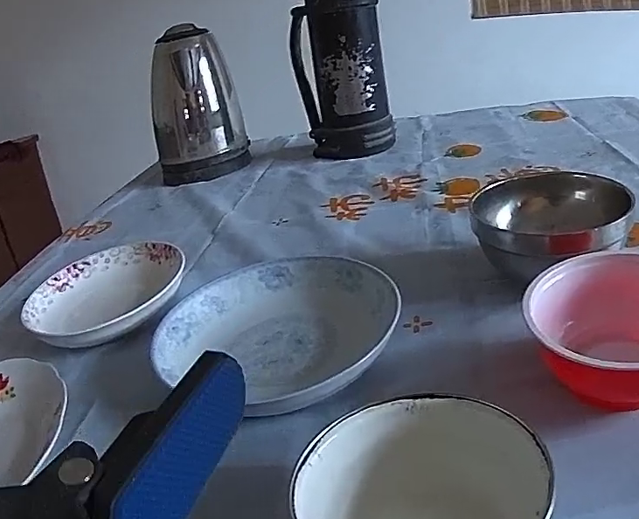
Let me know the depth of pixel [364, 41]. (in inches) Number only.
28.9
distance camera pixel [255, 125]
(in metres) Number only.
2.178
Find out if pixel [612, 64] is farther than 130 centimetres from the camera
yes
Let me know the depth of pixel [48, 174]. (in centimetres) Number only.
252.4
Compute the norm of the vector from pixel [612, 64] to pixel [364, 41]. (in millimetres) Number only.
1565
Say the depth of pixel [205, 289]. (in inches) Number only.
16.5
